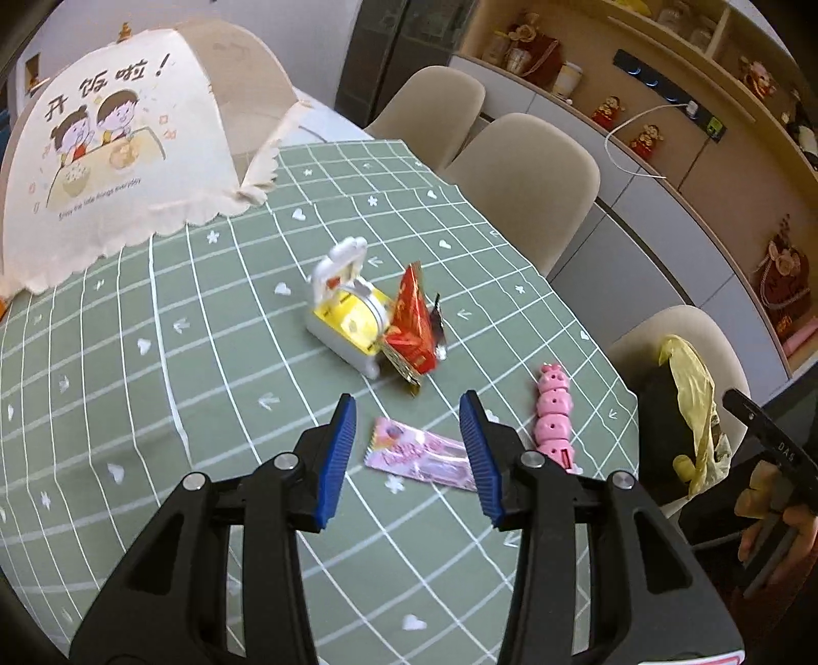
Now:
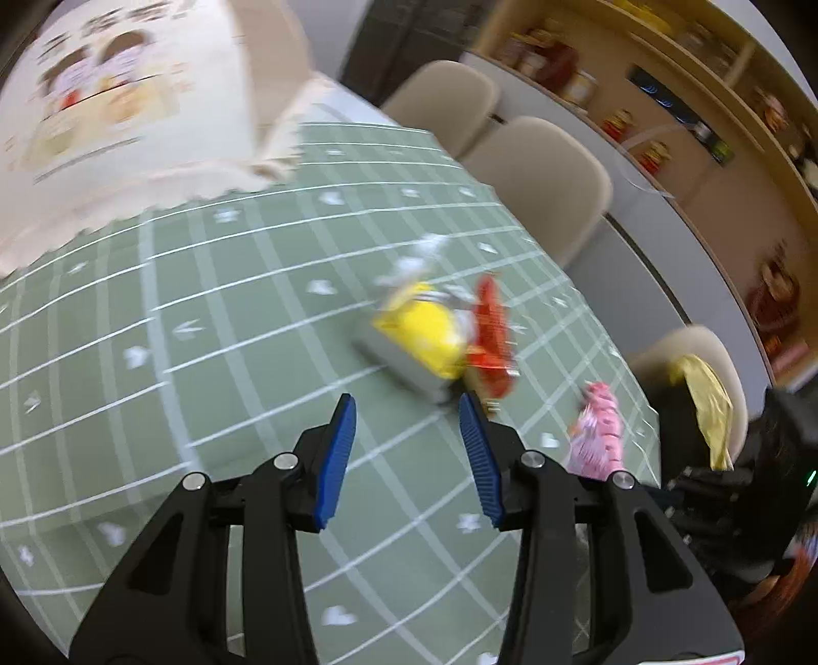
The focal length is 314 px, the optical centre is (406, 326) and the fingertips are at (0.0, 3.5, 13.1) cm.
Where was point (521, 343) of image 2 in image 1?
[467, 328]
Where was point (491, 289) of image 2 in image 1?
[410, 275]
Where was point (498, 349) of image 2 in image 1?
[415, 328]
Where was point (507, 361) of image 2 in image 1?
[423, 340]
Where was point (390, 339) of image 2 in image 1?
[329, 325]
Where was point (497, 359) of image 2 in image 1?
[416, 337]
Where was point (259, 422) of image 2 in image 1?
[230, 389]
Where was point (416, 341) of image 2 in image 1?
[344, 325]
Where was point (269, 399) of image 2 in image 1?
[237, 373]
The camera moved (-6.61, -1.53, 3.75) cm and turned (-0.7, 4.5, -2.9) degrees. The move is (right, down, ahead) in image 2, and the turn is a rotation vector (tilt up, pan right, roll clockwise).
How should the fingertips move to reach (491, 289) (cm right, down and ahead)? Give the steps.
Same point in image 1: (410, 275)
Lens distortion: small
Without the rotation = (410, 275) rotated by (0.7, -4.5, 2.9) degrees = (388, 271)
Shift in x = 388 - 491 = -103 px
Pixels from centre = 388 - 406 = -18 px
Depth = (focal length · move right - pixels from centre · move ahead) / shift = (314 · (-6.61) - (-18) · 3.75) / (-103) = (-2075.54 - (-67.5)) / (-103) = -2008.04 / (-103) = 19.5 cm
Right of the camera ≈ 5.4 cm
Down from the camera ≈ -2.4 cm
From the fingertips = (right, down, depth) - fingertips = (5.4, -2.4, 19.5) - (0.0, 3.5, 13.1) = (5.4, -5.9, 6.4) cm
Between the fingers? no
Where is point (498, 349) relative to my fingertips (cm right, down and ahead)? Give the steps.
Same point in image 1: (415, 328)
Lens distortion: small
Without the rotation = (415, 328) rotated by (0.7, -4.5, 2.9) degrees = (390, 324)
Shift in x = 390 - 498 = -108 px
Pixels from centre = 390 - 406 = -16 px
Depth = (focal length · move right - pixels from centre · move ahead) / shift = (314 · (-6.61) - (-16) · 3.75) / (-108) = (-2075.54 - (-60)) / (-108) = -2015.54 / (-108) = 18.7 cm
Right of the camera ≈ 5.7 cm
Down from the camera ≈ 1.4 cm
From the fingertips = (right, down, depth) - fingertips = (5.7, 1.4, 18.7) - (0.0, 3.5, 13.1) = (5.7, -2.1, 5.6) cm
Between the fingers? no
